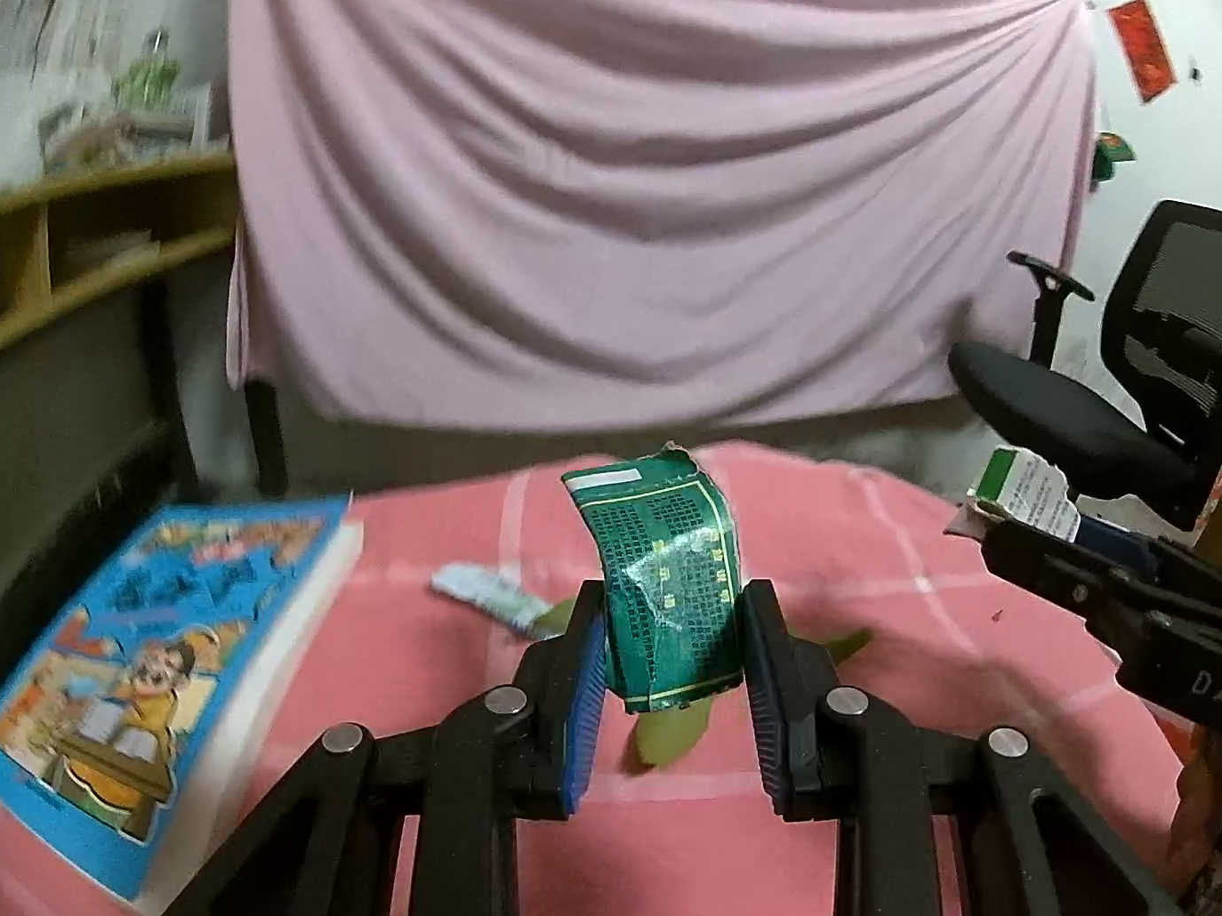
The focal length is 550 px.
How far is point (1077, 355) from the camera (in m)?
1.244
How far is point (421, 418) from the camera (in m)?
0.895
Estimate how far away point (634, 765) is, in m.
0.150
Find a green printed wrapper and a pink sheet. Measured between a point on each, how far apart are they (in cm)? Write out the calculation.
Green printed wrapper: pixel (655, 515), depth ≈ 11.5 cm
Pink sheet: pixel (557, 169), depth ≈ 80.3 cm
Gap in the image plane ≈ 52.6 cm
Depth gap = 80.3 - 11.5 = 68.8 cm
Total distance = √(gap in the image plane² + depth gap²) = √(52.6² + 68.8²) = 86.6 cm
